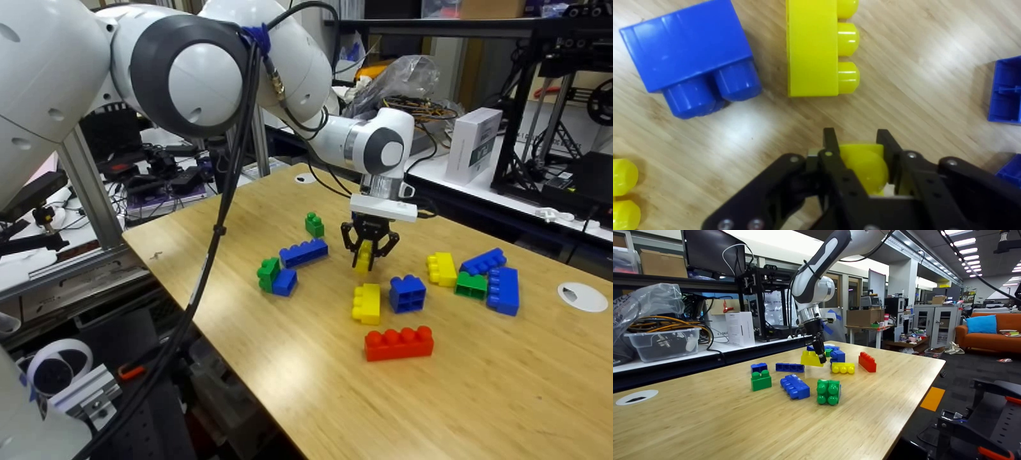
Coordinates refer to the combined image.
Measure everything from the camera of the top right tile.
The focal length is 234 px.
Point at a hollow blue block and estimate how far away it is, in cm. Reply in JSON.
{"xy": [1006, 91], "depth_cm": 22.6}
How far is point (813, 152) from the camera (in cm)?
13.6
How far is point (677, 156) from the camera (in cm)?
19.3
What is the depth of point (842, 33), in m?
0.183
